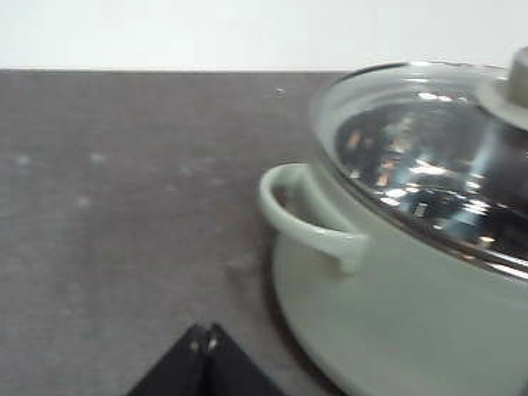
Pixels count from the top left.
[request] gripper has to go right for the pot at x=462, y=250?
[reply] Yes
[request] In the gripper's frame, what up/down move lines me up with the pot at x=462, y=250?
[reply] Down by 1.7 inches
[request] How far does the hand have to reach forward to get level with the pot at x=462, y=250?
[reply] 5.8 inches
